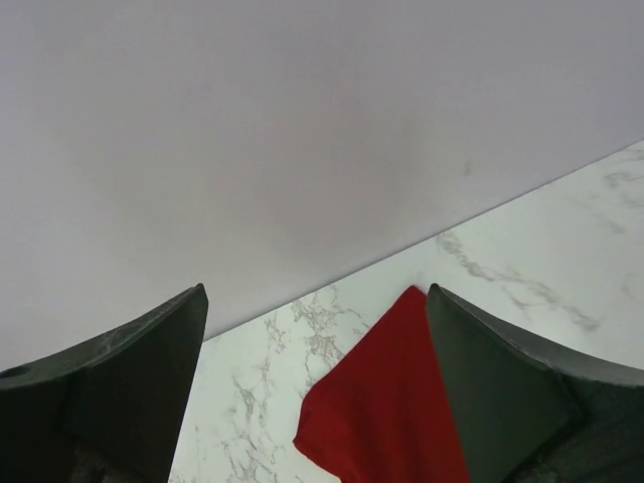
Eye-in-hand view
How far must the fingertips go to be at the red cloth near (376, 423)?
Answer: Approximately 24cm.
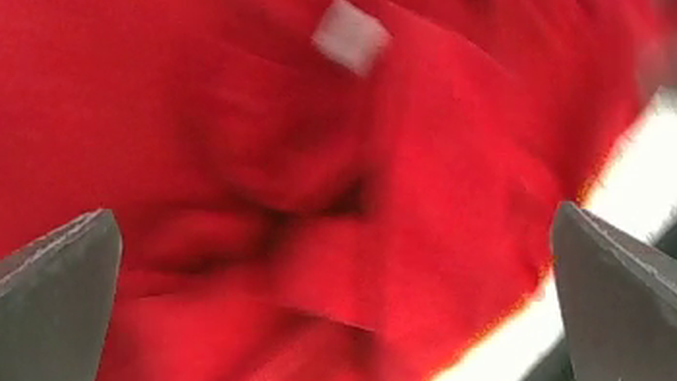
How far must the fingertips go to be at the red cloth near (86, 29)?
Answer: Approximately 21cm.
